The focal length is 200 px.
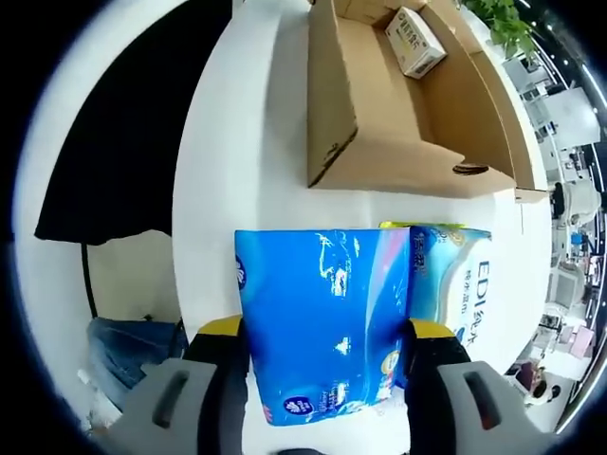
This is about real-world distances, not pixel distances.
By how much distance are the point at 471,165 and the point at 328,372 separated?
0.143m

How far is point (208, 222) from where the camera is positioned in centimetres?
13.3

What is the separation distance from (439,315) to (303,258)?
0.103m

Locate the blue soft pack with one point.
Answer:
(322, 318)

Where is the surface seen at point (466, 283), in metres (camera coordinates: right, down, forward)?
(0.105, 0.037, 0.111)

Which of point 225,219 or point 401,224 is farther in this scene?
point 401,224

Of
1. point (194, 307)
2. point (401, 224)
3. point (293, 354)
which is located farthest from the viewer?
point (401, 224)

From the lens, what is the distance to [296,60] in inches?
5.98

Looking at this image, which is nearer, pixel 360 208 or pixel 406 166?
pixel 406 166

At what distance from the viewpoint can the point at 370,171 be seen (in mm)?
106

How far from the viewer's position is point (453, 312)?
0.109 metres

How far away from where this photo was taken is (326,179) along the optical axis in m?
0.122

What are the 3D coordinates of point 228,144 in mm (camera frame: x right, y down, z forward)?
(-72, -69, 137)

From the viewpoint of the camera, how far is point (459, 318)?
11.0 cm

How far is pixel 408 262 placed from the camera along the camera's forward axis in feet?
0.359

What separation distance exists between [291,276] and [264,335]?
0.033 m

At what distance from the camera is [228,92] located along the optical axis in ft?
0.447

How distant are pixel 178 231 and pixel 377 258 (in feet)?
0.462
